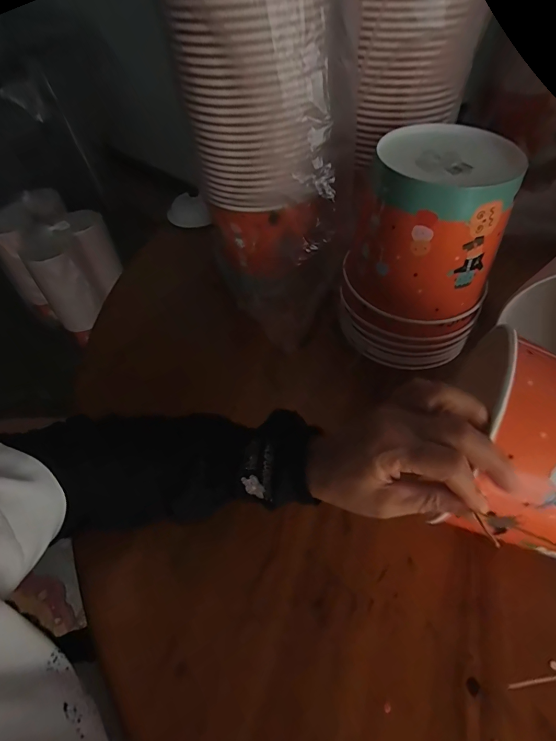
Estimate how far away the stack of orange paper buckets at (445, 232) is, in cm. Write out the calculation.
Edge pixels: (463, 125), (383, 365)
Real span ≈ 26.7 cm
Span in the image = √((463 - 383)² + (365 - 125)²) = 253 px
Focal length ≈ 380 px
Distance = focal length × real span / span in the image = 380 × 26.7 / 253 = 40.1 cm
